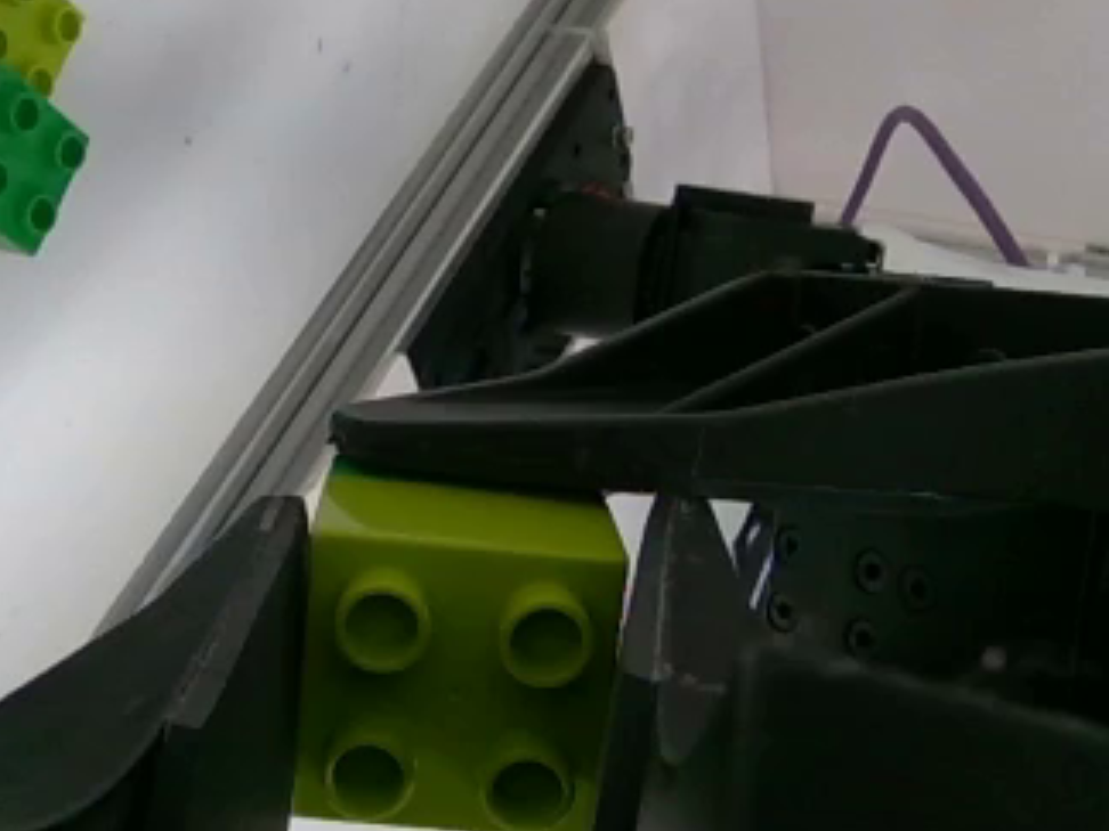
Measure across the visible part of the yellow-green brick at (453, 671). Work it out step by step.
Physical span ≈ 3.5 cm
Edges: (433, 830), (477, 491)
Span in pixels = √((477 - 433)² + (830 - 491)²) = 342 px
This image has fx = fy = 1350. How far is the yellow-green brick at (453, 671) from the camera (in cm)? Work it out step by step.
Depth = focal length · physical span / span in pixels = 1350 · 3.5 / 342 = 13.8 cm
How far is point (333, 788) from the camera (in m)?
0.13
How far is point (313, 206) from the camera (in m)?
0.46
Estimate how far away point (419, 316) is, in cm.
52.0
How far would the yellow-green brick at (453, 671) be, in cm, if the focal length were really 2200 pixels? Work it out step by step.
Depth = focal length · physical span / span in pixels = 2200 · 3.5 / 342 = 22.5 cm
